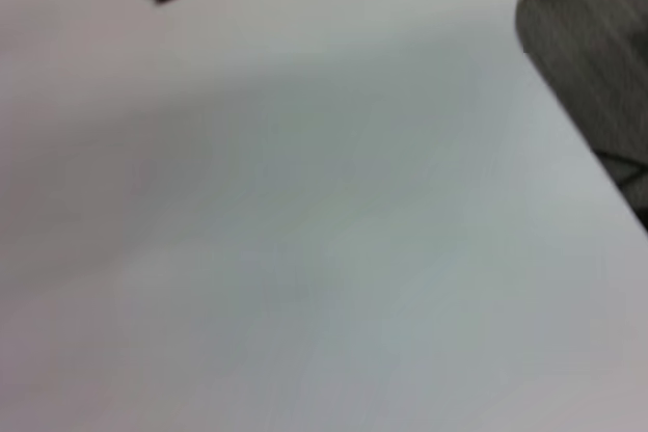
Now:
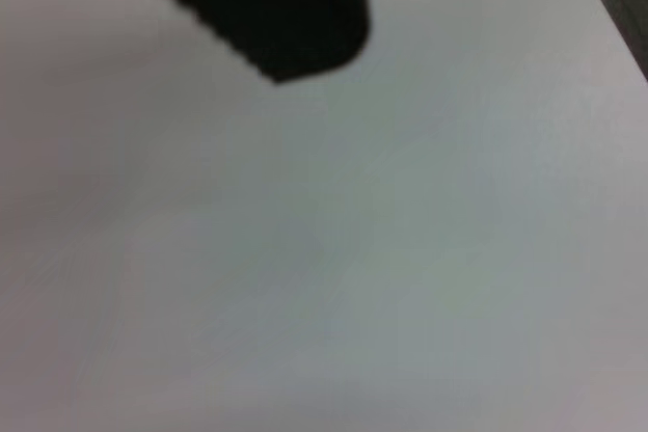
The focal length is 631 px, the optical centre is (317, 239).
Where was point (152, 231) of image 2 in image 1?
[155, 282]
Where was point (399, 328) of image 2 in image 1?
[374, 353]
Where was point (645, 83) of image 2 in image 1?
[574, 132]
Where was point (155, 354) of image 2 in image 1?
[161, 389]
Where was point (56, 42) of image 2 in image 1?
[67, 126]
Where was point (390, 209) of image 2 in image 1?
[361, 251]
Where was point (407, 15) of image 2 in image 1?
[367, 87]
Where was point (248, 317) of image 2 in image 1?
[242, 351]
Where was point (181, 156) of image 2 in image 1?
[178, 216]
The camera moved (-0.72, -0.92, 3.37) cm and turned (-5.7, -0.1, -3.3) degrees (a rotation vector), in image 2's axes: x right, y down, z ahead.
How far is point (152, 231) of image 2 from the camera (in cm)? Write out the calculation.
In image 1: (155, 282)
Lens distortion: small
With the camera's turn undone = (155, 282) rotated by (5.7, 0.1, 3.3) degrees = (156, 210)
Parallax in y = 210 − 231 = -21 px
Pixels from centre = 210 − 239 = -29 px
Depth = (focal length × move down − pixels from centre × move ahead) / parallax = (631 × (-0.92) − (-29) × 3.37) / (-21) = (-580.52 − (-97.73)) / (-21) = -482.79 / (-21) = 23.0 cm
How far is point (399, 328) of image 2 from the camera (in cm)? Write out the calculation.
In image 1: (374, 353)
Lens distortion: small
With the camera's turn undone = (374, 353) rotated by (5.7, 0.1, 3.3) degrees = (370, 292)
Parallax in y = 292 − 328 = -36 px
Pixels from centre = 292 − 239 = 53 px
Depth = (focal length × move down − pixels from centre × move ahead) / parallax = (631 × (-0.92) − 53 × 3.37) / (-36) = (-580.52 − 178.61) / (-36) = -759.13 / (-36) = 21.1 cm
